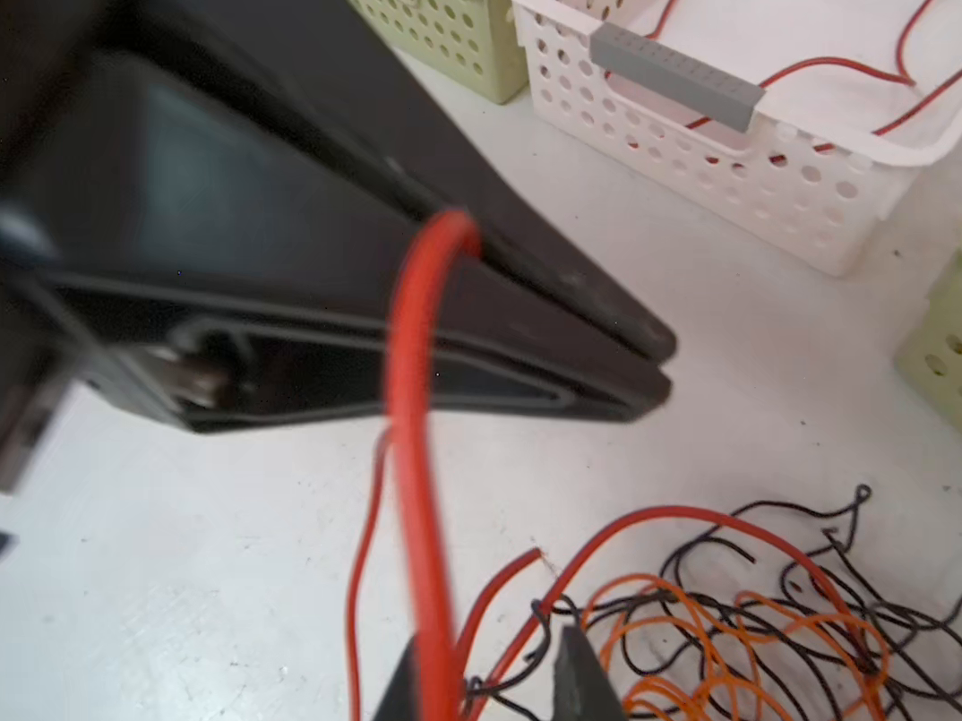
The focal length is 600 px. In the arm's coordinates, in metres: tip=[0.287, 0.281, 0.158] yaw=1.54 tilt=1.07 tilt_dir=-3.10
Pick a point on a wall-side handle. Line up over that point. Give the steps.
Wall-side handle: at (685, 80)
Going straight down, the gripper lands at: (480, 661)
Error right in the picture ≈ 0.078 m
Error up in the picture ≈ 0.203 m
Picture right, in the arm's axes = (cos(yaw), sin(yaw)) = (cos(1.54), sin(1.54)) = (0.031, 1.000)
Picture up, in the arm's axes = (-sin(yaw), cos(yaw)) = (-1.000, 0.031)
Move = error right × picture right + error up × picture up = 0.078 × (0.031, 1.000) + 0.203 × (-1.000, 0.031) = (-0.201, 0.084) m
New position = tip + move = (0.287, 0.281) + (-0.201, 0.084) = (0.086, 0.365) m
Length of the move = √((-0.201)² + 0.084²) = 0.218 m
Lined up already (within 0.02 m)? 0.218 ≥ 0.02, so no
